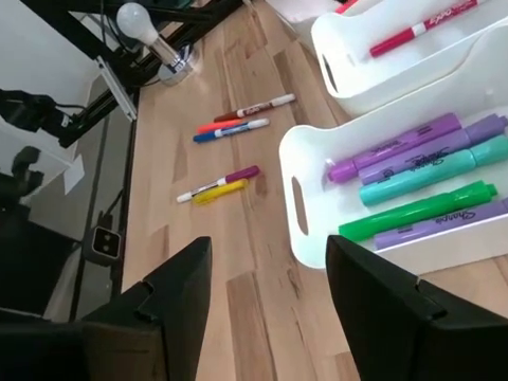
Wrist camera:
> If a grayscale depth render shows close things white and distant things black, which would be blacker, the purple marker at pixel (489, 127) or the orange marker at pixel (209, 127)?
The orange marker.
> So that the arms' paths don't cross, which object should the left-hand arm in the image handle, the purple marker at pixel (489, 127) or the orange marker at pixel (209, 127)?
The orange marker.
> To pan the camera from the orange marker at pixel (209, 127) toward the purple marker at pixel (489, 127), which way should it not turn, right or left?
Left.
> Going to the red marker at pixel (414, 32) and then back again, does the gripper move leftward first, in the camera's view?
No.
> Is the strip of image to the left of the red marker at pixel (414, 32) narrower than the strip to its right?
No.
